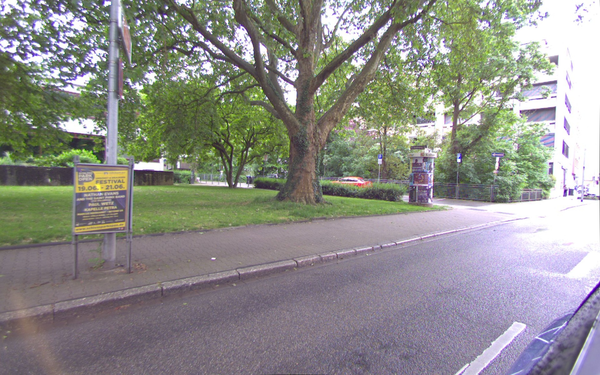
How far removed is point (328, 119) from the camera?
13028 mm

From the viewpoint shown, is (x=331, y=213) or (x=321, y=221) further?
(x=331, y=213)

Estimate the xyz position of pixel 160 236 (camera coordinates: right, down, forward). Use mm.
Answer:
(-2979, 1106, 6818)

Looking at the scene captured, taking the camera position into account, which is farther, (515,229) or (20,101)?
(20,101)

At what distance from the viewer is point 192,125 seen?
60.8 feet

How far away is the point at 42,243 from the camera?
5.66m

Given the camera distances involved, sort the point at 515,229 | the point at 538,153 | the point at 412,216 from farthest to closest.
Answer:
1. the point at 538,153
2. the point at 412,216
3. the point at 515,229

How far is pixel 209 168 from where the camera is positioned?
6335 cm

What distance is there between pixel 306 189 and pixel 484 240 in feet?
20.4

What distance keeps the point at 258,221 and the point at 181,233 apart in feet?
7.46

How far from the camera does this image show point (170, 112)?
54.3 feet

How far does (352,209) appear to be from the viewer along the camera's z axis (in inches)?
473

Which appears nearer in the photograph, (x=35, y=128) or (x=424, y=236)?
(x=424, y=236)

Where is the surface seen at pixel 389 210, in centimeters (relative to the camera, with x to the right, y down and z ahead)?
(390, 107, 1287)

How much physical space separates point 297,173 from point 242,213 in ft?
10.8

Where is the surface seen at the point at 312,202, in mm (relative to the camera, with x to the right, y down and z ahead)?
(628, 699, 12226)

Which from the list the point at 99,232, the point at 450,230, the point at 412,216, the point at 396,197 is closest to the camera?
the point at 99,232

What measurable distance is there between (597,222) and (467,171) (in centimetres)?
1192

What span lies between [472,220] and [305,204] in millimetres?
6514

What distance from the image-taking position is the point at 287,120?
38.5ft

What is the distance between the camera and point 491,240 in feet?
27.2

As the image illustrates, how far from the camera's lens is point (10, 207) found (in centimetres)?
933

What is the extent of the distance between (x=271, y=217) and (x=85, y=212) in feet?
18.6
